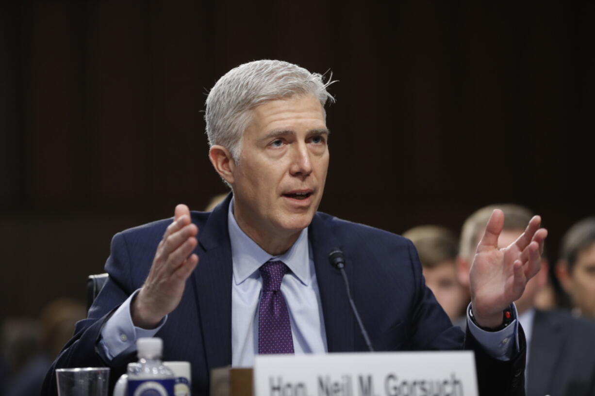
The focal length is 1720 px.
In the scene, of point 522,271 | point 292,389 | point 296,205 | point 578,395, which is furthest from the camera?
point 578,395

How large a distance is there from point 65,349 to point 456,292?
5.26 metres

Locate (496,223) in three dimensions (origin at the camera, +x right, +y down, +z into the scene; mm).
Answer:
(492, 62, 4246)

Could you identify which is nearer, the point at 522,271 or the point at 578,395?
the point at 522,271

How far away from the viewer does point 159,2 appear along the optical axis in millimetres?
18500

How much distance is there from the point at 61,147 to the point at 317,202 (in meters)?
13.8

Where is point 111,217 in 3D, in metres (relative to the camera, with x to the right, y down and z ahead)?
(-2.01, 0.22, 18.62)

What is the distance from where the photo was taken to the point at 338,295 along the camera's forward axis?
4.93 m

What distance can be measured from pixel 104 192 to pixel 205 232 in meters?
13.5

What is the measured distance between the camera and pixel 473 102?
728 inches

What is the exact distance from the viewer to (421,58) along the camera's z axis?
18609 mm

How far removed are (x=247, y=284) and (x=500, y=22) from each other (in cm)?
1395

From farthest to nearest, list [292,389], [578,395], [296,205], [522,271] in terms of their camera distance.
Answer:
[578,395] → [296,205] → [522,271] → [292,389]

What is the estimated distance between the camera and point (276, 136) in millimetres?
4937

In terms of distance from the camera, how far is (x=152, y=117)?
1831 centimetres

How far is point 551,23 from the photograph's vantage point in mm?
18750

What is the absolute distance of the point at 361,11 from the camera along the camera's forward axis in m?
18.6

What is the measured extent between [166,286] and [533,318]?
5.12 metres

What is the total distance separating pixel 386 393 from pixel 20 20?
1606cm

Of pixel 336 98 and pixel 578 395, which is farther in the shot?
pixel 336 98

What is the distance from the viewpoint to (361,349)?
4.84 meters

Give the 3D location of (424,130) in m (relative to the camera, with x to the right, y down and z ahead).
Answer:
(1.36, -0.72, 18.44)
